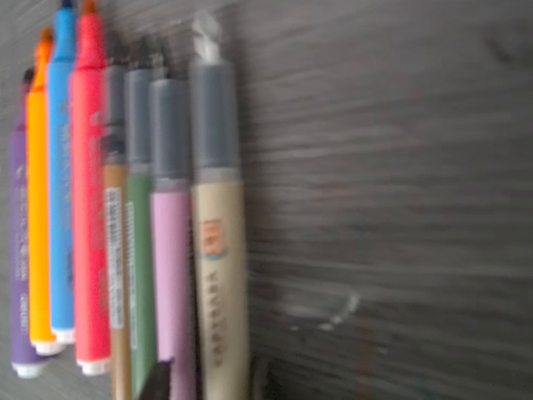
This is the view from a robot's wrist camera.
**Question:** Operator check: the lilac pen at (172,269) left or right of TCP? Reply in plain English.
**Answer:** Horizontally, the lilac pen at (172,269) is offset from the gripper to the left.

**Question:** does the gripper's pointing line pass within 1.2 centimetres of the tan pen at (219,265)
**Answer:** no

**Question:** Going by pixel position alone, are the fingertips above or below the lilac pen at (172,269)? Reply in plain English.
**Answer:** In the image, the fingertips are below the lilac pen at (172,269).

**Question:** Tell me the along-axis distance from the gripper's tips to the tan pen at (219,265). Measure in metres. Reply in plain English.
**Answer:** The along-axis distance from the fingertips to the tan pen at (219,265) works out to 0.007 metres.

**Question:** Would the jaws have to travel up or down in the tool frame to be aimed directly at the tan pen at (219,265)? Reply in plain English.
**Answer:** In the gripper's frame, the vertical direction toward the tan pen at (219,265) is up.

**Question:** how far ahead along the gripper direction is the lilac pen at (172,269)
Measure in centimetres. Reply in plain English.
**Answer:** The axial distance from the jaws to the lilac pen at (172,269) is 1.8 centimetres.

